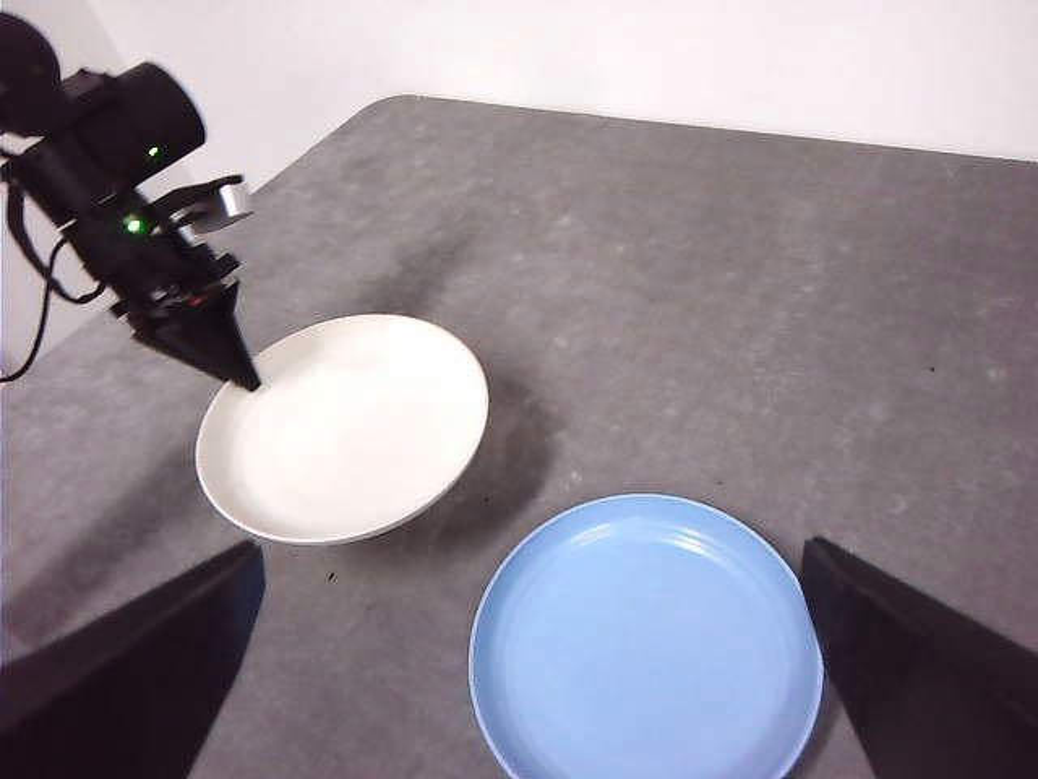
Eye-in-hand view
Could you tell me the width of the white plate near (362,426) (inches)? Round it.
7 inches
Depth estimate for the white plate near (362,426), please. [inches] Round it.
20 inches
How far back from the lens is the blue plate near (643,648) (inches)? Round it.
17 inches
